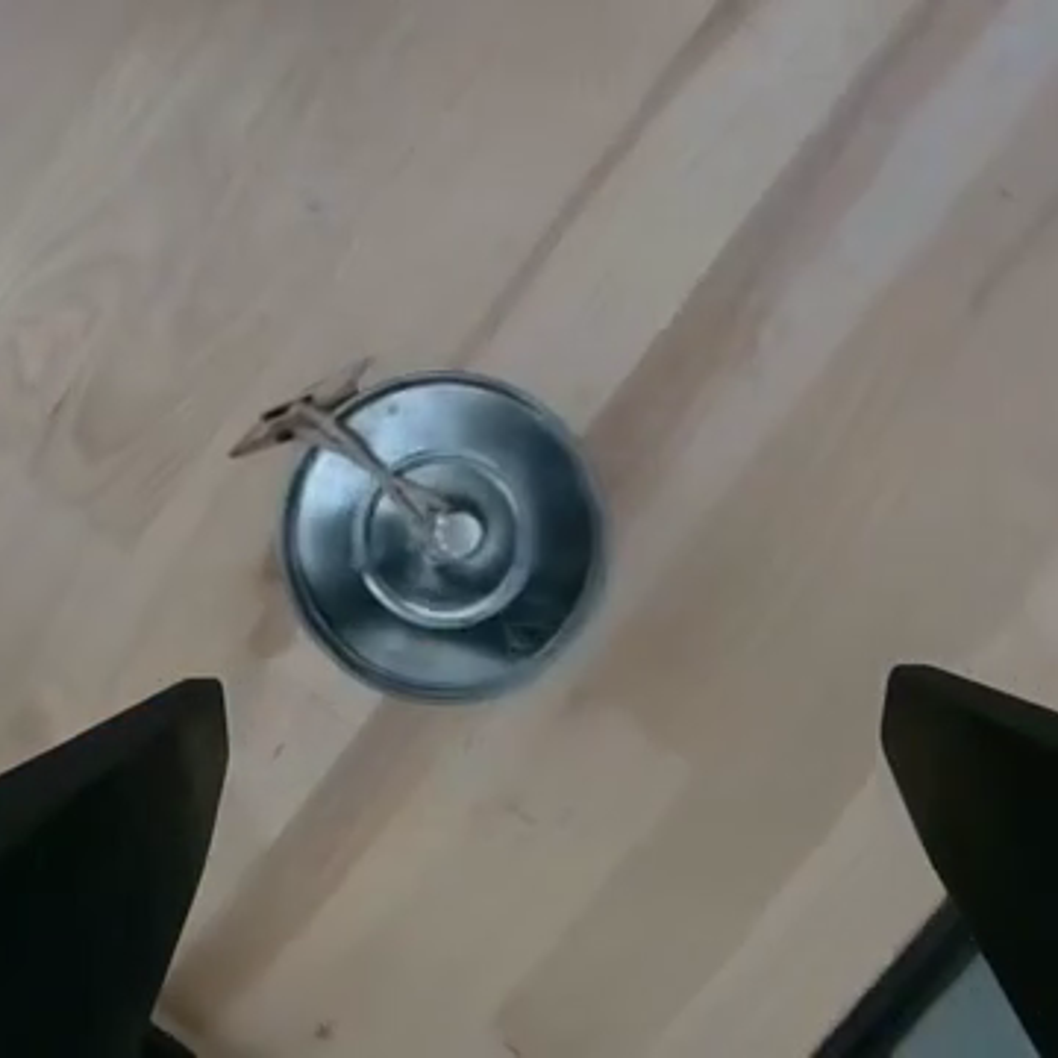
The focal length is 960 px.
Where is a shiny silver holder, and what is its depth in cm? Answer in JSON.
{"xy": [442, 512], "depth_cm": 21.9}
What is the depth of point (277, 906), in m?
0.325
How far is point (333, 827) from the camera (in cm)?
32.2
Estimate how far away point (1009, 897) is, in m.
0.086
